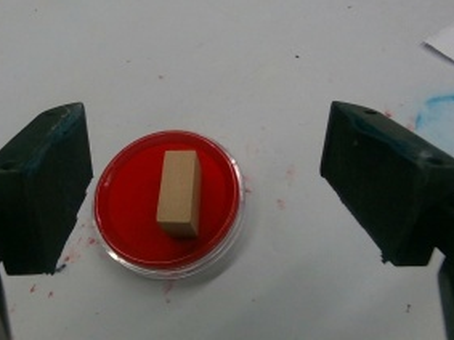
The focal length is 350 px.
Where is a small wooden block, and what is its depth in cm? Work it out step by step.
Pixel: (180, 175)
Edges: (177, 236), (181, 151)
Size in the image = sqrt((181 - 177)^2 + (236 - 151)^2) = 85 px
True size: about 3.9 cm
Distance from the camera = focal length * true size / size in the image = 350 * 3.9 / 85 = 16.1 cm
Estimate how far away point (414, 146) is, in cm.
8.0
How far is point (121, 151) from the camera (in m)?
0.195
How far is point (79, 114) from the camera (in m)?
0.105
